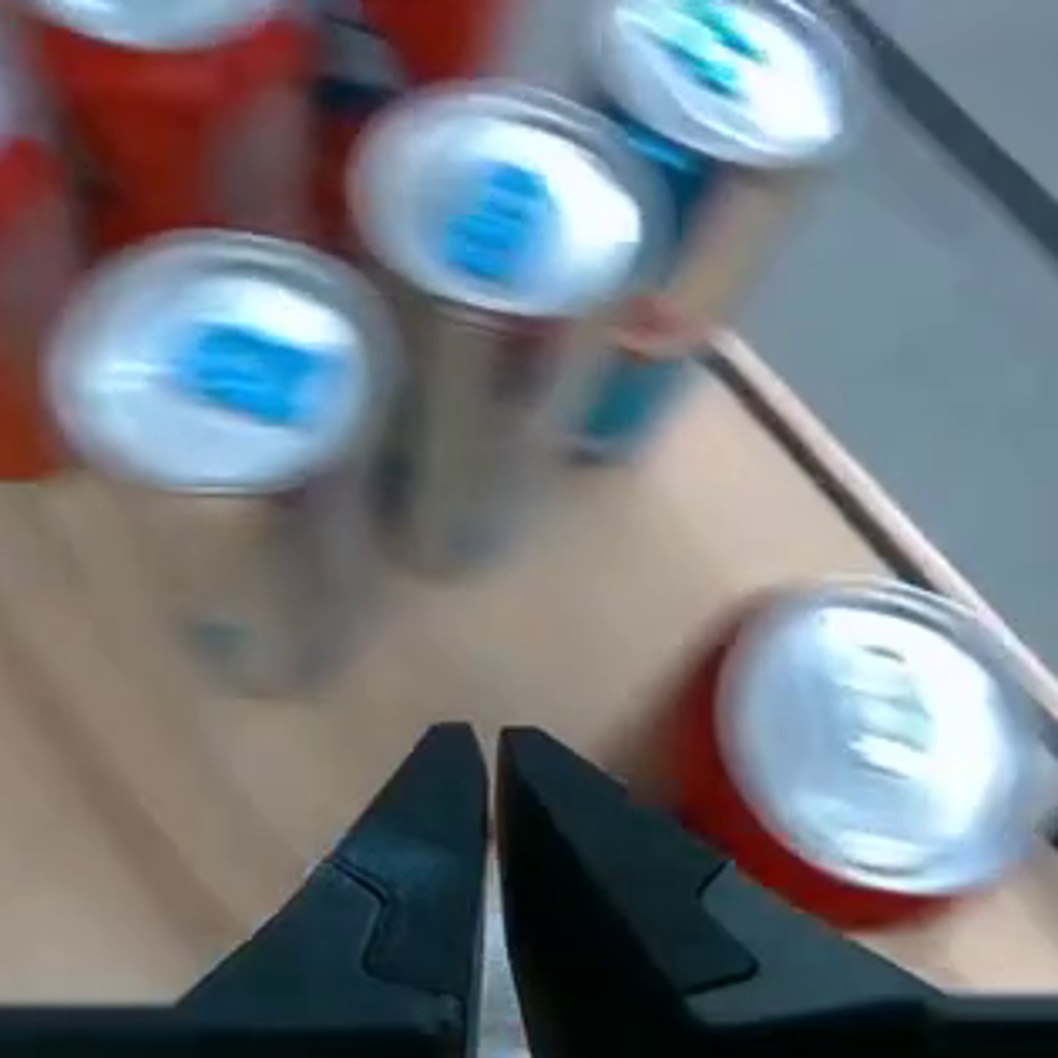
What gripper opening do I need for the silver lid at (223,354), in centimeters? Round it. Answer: about 6 cm
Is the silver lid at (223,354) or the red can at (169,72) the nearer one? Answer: the silver lid
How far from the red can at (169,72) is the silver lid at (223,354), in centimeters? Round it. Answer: about 8 cm
